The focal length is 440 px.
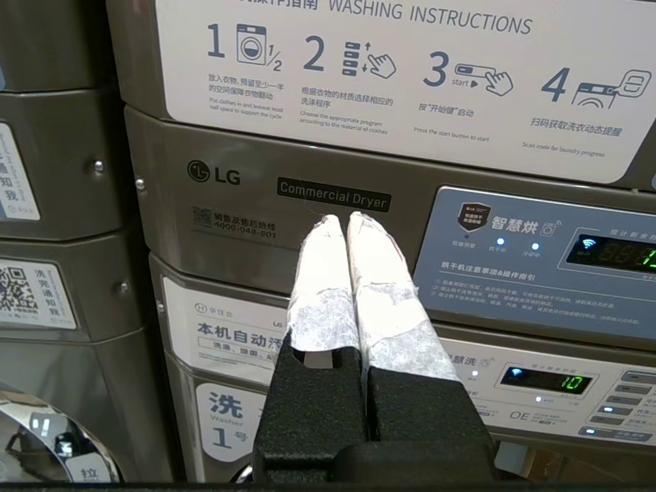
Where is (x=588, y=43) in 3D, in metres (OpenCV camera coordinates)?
(0.133, -0.104, 0.233)

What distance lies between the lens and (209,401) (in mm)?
466

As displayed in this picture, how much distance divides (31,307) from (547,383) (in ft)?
1.606

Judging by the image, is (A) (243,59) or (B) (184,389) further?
(B) (184,389)

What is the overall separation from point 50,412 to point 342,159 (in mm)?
512

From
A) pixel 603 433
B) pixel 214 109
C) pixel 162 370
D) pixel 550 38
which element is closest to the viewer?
pixel 550 38

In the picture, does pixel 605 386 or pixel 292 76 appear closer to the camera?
pixel 292 76

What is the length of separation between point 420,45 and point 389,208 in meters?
0.103

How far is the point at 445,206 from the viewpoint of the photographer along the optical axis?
295 millimetres

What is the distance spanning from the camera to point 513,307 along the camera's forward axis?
0.340 meters

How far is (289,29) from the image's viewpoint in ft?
0.799

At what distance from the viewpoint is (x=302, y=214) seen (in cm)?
31.3

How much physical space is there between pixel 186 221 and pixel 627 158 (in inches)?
11.49

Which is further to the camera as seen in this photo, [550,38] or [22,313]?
[22,313]

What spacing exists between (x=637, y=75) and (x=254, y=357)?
349 mm

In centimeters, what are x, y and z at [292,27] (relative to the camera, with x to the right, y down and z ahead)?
(-2.0, -12.0, 24.3)

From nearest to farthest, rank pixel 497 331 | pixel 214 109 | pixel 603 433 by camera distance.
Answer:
1. pixel 214 109
2. pixel 497 331
3. pixel 603 433

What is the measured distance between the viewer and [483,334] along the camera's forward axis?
35.9cm

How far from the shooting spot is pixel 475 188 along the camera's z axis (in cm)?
28.7

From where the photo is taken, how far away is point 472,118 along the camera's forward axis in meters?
0.261

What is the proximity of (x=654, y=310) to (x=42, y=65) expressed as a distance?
0.472 meters

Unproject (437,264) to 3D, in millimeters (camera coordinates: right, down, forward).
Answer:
(79, 14, 324)

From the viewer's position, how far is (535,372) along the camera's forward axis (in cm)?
37.7
